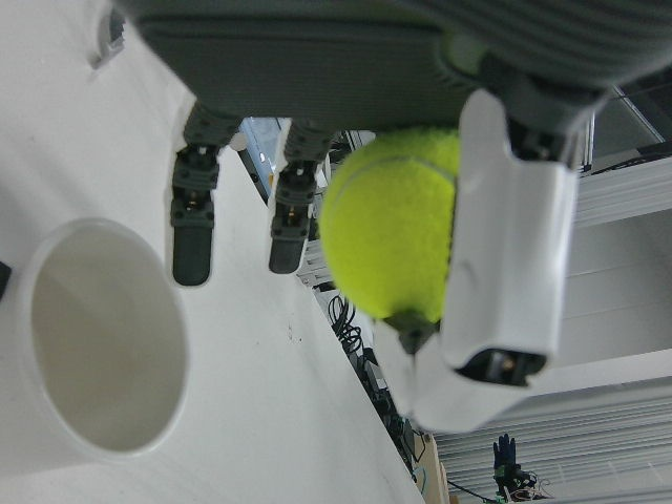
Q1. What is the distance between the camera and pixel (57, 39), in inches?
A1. Approximately 12.5 inches.

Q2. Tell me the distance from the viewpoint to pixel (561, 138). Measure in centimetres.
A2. Approximately 7.4 centimetres.

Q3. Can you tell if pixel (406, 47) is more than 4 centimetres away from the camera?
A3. Yes.

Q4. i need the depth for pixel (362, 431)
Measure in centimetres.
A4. Approximately 81.2 centimetres.

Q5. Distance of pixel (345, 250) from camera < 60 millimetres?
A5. No.

